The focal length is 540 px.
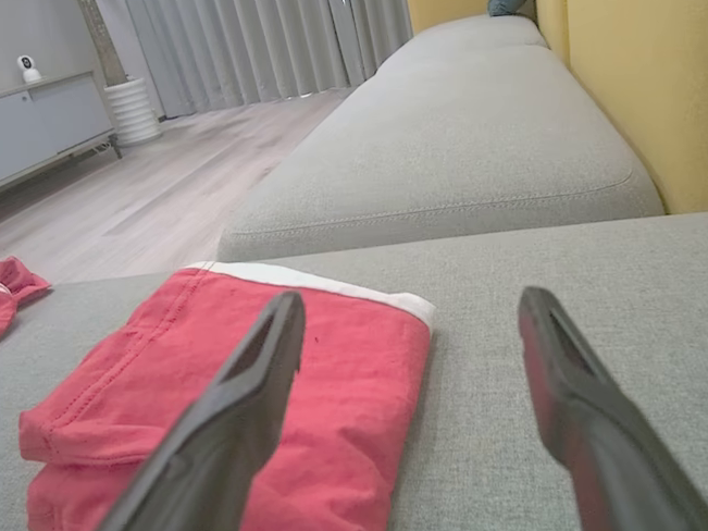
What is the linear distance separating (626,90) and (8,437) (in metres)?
0.803

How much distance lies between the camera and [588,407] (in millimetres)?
76

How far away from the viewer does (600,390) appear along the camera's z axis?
7.8cm

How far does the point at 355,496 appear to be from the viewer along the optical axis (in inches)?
7.79

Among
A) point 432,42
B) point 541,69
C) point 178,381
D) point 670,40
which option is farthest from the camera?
point 432,42

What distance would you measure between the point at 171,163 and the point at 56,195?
0.558 meters

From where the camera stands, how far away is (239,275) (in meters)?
0.322

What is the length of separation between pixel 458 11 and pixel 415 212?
2402 millimetres

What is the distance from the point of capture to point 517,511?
0.654 feet

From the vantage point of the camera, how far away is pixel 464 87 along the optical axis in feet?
3.331

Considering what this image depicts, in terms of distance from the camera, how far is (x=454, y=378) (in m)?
0.272

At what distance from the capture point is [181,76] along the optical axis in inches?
163.49

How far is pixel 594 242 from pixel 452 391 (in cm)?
18.5

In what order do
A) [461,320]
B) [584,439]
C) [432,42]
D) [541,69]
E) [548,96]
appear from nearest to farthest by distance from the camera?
[584,439] → [461,320] → [548,96] → [541,69] → [432,42]

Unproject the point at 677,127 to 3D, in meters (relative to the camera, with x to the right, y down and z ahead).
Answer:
(0.350, -0.150, 0.547)

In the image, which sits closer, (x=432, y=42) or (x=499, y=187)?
(x=499, y=187)

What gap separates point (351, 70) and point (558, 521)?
3.966m

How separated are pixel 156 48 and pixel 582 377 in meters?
4.581

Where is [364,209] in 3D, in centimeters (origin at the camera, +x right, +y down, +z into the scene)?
(1.4, -6.8, 65.4)

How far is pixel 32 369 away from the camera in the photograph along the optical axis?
0.404 meters

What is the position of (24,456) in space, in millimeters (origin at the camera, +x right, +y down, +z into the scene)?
(-132, 77, 225)

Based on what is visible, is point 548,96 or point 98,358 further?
point 548,96

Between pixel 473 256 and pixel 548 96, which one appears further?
pixel 548 96
